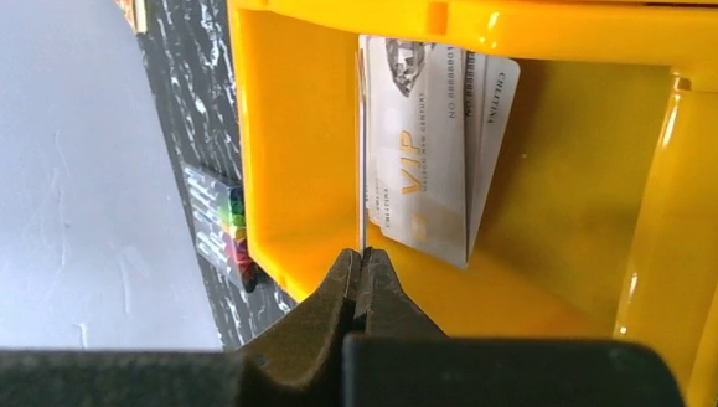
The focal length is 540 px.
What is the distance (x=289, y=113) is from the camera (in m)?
0.225

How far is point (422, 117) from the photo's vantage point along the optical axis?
0.201 m

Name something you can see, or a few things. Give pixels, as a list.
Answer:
- thin credit card [362,181]

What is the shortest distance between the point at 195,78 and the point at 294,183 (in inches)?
13.04

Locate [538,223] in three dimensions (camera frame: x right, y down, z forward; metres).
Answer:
(0.068, 0.008, 0.200)

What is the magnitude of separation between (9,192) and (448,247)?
616 millimetres

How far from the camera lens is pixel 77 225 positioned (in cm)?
67.1

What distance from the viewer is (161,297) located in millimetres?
709

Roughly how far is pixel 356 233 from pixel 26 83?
59.1cm

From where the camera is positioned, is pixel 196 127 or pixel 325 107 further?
pixel 196 127

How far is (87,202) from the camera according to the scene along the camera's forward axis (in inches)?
26.70

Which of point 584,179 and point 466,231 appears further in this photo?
point 466,231

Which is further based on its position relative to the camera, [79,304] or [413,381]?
[79,304]

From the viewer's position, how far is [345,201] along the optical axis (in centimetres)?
25.7

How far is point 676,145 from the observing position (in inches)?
4.30

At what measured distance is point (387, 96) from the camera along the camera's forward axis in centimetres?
21.6

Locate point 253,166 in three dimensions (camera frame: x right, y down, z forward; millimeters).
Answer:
(-44, -15, 227)

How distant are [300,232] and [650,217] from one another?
0.520ft
